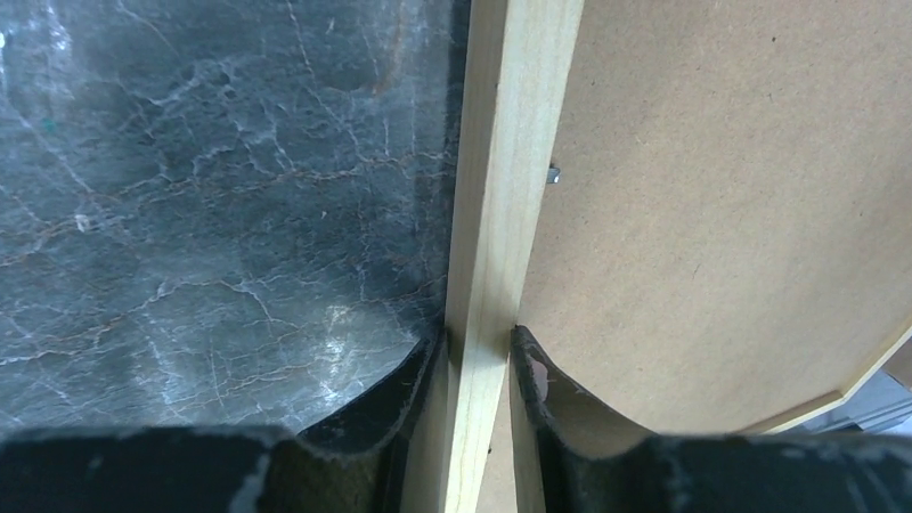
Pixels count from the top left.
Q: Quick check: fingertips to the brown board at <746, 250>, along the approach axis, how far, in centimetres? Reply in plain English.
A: The approach depth from the fingertips to the brown board at <746, 250> is about 4.1 centimetres.
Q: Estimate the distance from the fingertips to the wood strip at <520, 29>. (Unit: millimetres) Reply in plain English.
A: Measured from the fingertips, the wood strip at <520, 29> is 88 millimetres away.
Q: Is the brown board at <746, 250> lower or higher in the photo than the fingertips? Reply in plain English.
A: The brown board at <746, 250> is higher in the photo.
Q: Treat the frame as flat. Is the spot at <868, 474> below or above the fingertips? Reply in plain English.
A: In the frame, the spot at <868, 474> is below the fingertips.
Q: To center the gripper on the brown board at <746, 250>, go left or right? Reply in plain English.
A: To line up with the brown board at <746, 250>, the gripper must shift right.
